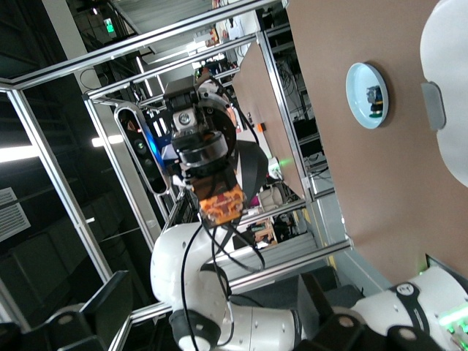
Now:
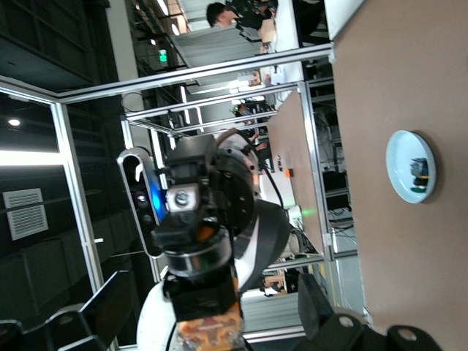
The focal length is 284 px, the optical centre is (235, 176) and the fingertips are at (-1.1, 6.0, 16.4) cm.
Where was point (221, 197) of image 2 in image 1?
[211, 121]
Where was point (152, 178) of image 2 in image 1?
[145, 127]
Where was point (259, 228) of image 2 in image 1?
[241, 162]
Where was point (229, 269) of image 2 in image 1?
[228, 162]
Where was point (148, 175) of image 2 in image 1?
[141, 124]
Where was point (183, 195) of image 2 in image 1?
[185, 117]
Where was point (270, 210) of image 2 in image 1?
[248, 147]
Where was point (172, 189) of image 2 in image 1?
[175, 113]
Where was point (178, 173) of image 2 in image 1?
[176, 103]
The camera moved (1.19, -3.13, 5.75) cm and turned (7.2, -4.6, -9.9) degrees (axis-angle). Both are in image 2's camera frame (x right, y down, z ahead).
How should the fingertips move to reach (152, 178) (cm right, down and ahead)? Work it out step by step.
Same point in image 1: (145, 127)
Lens distortion: small
With the camera's turn undone = (145, 127) rotated by (-7.2, 4.6, 9.9) degrees = (177, 151)
Parallax in y = 151 - 178 = -27 px
Pixels from centre = 151 - 176 = -25 px
Depth = (focal length * move down - pixels from centre * move ahead) / parallax = (284 * (-3.13) - (-25) * 5.75) / (-27) = (-888.92 - (-143.75)) / (-27) = -745.17 / (-27) = 27.6 cm
Right of the camera = (x - centre x) * depth / focal length = (152 - 235) * 27.6 / 284 = -8.1 cm
Down from the camera = (y - centre y) * depth / focal length = (178 - 176) * 27.6 / 284 = 0.2 cm
Offset = (right, down, depth) - fingertips = (-8.1, 0.2, 27.6) - (-1.1, 6.0, 16.4) = (-7.0, -5.8, 11.2) cm
Between the fingers? no
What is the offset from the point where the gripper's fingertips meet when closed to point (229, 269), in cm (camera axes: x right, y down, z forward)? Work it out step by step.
Same point in image 1: (228, 162)
Lens distortion: small
With the camera's turn undone = (228, 162) rotated by (-7.2, 4.6, 9.9) degrees = (250, 199)
Parallax in y = 199 - 269 = -70 px
Pixels from centre = 199 - 176 = 23 px
Depth = (focal length * move down - pixels from centre * move ahead) / parallax = (284 * (-3.13) - 23 * 5.75) / (-70) = (-888.92 - 132.25) / (-70) = -1021.17 / (-70) = 14.6 cm
Right of the camera = (x - centre x) * depth / focal length = (229 - 235) * 14.6 / 284 = -0.3 cm
Down from the camera = (y - centre y) * depth / focal length = (269 - 176) * 14.6 / 284 = 4.8 cm
Offset = (right, down, depth) - fingertips = (-0.3, 4.8, 14.6) - (-1.1, 6.0, 16.4) = (0.8, -1.2, -1.8) cm
Between the fingers? maybe
